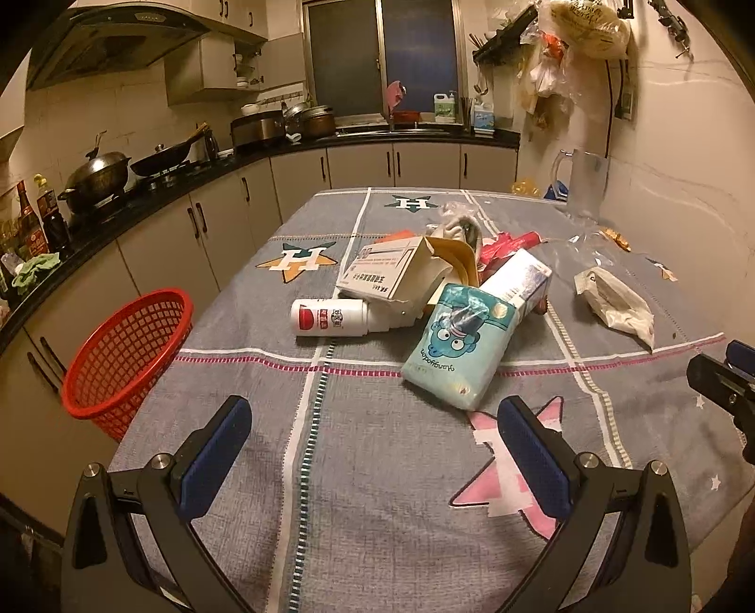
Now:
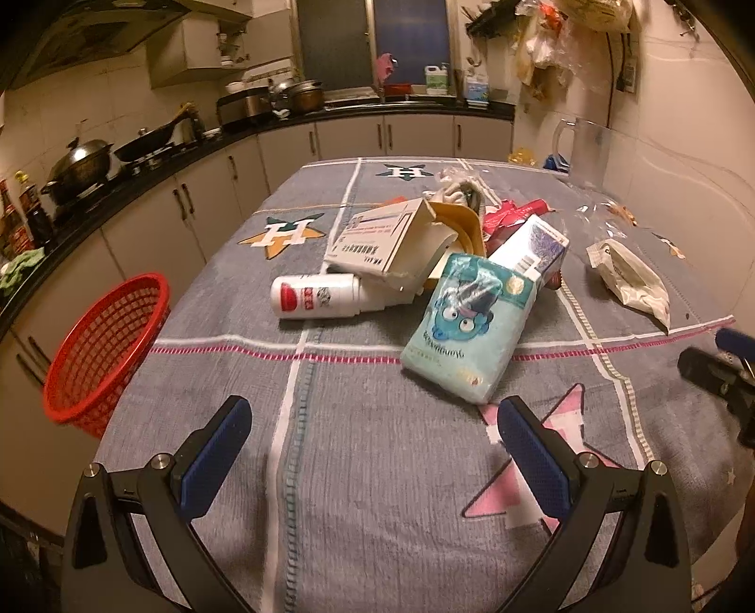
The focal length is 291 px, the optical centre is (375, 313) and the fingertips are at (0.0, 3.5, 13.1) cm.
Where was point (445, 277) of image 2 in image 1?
[441, 303]
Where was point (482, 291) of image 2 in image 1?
[471, 316]
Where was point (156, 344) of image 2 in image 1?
[181, 353]
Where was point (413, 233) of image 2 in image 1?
[414, 266]
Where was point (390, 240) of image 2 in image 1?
[395, 271]
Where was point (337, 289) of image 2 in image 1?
[348, 312]
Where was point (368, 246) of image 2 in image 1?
[376, 276]
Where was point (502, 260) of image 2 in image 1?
[491, 289]
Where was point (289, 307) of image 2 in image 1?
[306, 326]
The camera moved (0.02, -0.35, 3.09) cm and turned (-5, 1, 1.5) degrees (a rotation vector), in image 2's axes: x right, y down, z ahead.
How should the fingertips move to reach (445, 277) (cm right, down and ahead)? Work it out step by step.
Match in image 1: (441, 303)
Lens distortion: too large to triangulate
Depth by eye ≈ 16.3 cm
Right of the camera ≈ 4.1 cm
Down from the camera ≈ -2.1 cm
Offset = (right, down, depth) - fingertips = (4.1, -2.1, 16.3) - (0.0, 3.5, 13.1) = (4.1, -5.6, 3.2) cm
Between the fingers? no
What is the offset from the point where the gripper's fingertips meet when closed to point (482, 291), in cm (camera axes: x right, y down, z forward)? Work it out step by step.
Match in image 1: (471, 316)
Lens distortion: small
Without the rotation = (471, 316) rotated by (5, -1, -1.5) degrees = (465, 288)
Disparity in x = 465 - 482 = -17 px
Pixels from centre = 465 - 375 = 90 px
Depth = (focal length × move right - pixels from centre × move ahead) / disparity = (291 × 0.02 - 90 × 3.09) / (-17) = (5.82 - 278.1) / (-17) = -272.28 / (-17) = 16.0 cm
Right of the camera ≈ 6.2 cm
Down from the camera ≈ -1.2 cm
Offset = (right, down, depth) - fingertips = (6.2, -1.2, 16.0) - (0.0, 3.5, 13.1) = (6.2, -4.7, 2.9) cm
Between the fingers? no
